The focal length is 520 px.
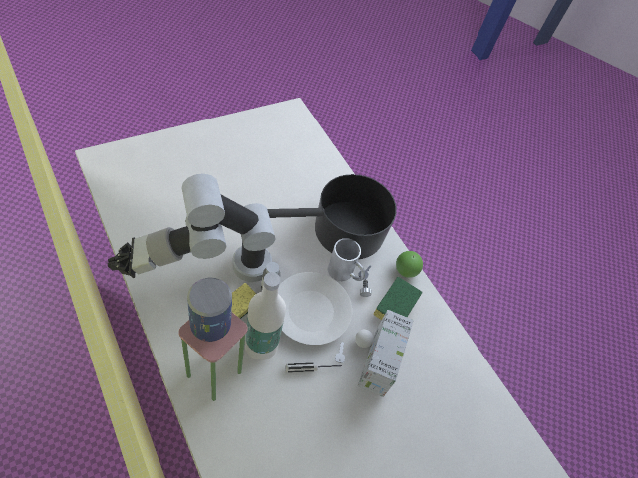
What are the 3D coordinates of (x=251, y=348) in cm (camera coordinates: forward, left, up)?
(114.7, 14.8, -23.9)

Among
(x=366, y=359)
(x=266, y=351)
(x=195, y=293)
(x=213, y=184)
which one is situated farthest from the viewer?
(x=366, y=359)

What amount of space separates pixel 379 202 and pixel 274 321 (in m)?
0.54

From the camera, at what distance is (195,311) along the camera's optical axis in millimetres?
859

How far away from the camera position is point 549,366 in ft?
6.84

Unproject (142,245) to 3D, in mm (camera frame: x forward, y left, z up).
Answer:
(1129, 382, -14)

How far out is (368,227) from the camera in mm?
1444

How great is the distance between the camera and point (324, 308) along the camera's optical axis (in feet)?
4.20

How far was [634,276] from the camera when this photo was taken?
2425mm

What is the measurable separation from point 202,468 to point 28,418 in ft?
3.16

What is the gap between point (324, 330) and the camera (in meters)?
1.25

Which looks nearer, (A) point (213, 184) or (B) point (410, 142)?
(A) point (213, 184)

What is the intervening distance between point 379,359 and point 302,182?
599 millimetres

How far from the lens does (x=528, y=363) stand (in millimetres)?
2078

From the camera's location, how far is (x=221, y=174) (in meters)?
1.48

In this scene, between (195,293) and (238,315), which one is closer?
(195,293)

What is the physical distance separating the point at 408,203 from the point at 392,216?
112.2 centimetres
